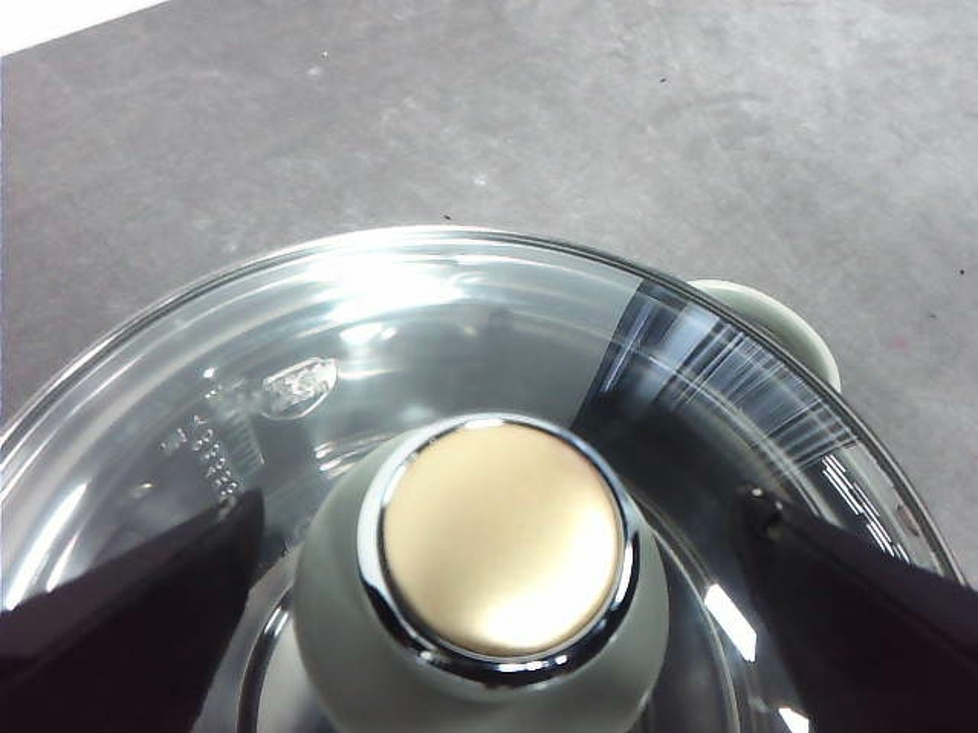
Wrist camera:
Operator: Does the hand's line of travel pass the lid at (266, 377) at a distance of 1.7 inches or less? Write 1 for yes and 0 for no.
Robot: 0
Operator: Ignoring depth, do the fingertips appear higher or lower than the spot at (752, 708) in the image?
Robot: higher
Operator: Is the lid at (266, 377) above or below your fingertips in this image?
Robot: above
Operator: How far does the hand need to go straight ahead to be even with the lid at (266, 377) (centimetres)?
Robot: 7.2 centimetres
